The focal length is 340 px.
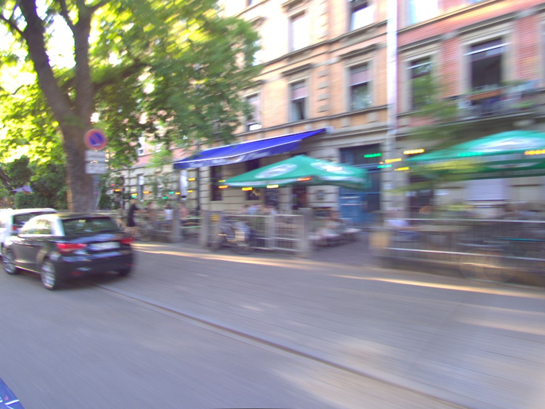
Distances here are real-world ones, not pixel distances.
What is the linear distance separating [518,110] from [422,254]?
20.4ft

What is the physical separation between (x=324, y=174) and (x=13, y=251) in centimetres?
768

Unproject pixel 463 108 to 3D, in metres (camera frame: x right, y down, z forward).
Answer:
(3.49, -1.72, 6.44)

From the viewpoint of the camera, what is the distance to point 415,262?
7.10m

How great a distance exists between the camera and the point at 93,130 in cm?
968

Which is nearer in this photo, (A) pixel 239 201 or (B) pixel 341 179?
(B) pixel 341 179

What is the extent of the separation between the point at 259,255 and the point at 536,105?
956 cm

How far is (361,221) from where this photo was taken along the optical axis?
15.5m

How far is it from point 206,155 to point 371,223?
398 inches

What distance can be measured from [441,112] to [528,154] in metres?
1.99

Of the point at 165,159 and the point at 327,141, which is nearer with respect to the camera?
the point at 327,141

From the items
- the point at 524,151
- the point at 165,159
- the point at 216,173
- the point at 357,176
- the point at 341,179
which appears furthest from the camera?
the point at 216,173

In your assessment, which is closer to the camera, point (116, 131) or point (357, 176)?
point (357, 176)

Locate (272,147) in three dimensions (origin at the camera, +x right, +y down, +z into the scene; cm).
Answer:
(-3, -241, 1480)

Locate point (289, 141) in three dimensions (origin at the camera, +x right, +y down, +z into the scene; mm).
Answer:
(761, -2752, 15448)

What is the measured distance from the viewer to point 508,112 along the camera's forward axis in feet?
36.6

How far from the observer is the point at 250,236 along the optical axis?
31.8 feet

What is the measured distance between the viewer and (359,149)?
1553 cm

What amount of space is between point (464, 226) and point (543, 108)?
636 centimetres

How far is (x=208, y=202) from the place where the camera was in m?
21.5

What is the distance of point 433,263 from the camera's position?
22.7 feet

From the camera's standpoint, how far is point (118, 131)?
51.9ft

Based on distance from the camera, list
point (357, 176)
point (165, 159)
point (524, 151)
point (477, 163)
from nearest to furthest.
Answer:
point (477, 163) → point (524, 151) → point (357, 176) → point (165, 159)
